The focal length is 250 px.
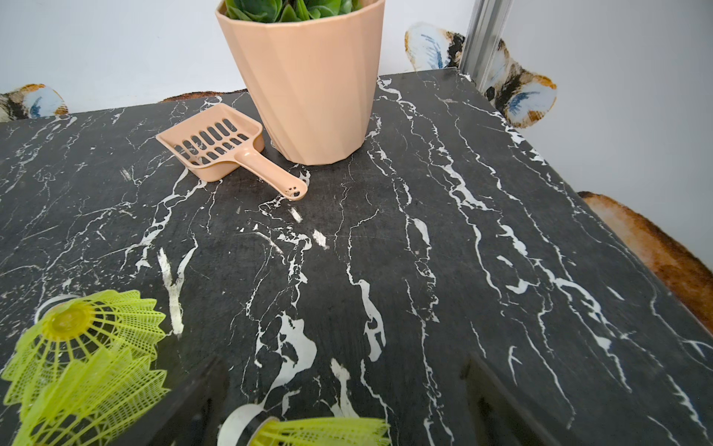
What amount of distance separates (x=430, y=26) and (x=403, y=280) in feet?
1.27

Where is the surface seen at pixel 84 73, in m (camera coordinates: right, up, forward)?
(-0.384, 0.210, 0.366)

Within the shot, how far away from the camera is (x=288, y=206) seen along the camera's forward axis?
0.24 metres

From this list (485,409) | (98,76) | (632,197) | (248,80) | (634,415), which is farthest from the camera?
(98,76)

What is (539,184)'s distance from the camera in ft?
0.78

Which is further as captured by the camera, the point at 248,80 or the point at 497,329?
the point at 248,80

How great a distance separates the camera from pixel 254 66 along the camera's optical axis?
0.19 metres

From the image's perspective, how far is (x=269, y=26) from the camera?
16.7 cm

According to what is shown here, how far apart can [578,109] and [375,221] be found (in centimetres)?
25.9

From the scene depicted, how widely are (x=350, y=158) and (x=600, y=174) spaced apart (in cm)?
25.5

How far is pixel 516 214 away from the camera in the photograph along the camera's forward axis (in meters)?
0.22

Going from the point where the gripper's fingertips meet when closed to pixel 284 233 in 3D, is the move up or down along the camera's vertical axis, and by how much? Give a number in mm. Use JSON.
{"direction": "up", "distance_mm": 45}

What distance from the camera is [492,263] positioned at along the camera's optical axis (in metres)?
0.19

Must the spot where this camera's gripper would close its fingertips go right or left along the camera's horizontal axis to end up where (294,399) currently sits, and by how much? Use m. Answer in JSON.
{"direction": "left", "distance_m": 0.031}

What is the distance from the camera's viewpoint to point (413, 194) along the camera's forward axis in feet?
0.78

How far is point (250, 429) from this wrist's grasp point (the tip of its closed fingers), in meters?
0.07

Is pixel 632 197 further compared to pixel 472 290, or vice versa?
pixel 632 197

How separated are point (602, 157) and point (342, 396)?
32.1cm

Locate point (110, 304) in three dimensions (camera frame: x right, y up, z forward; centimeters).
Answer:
(-16.3, -5.1, 17.2)

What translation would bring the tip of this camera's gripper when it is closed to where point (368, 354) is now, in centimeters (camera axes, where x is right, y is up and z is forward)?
(1.4, -2.6, 6.4)

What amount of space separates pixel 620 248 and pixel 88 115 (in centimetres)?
63.3

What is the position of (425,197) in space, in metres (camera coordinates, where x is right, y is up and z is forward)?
(0.074, 0.025, 0.235)

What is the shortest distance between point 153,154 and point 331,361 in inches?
12.04

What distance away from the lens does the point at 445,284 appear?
0.18 m

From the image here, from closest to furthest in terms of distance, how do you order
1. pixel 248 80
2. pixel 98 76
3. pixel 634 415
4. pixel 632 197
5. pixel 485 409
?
pixel 485 409 < pixel 634 415 < pixel 248 80 < pixel 632 197 < pixel 98 76

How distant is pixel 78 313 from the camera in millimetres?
167

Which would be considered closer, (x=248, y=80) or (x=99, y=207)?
(x=248, y=80)
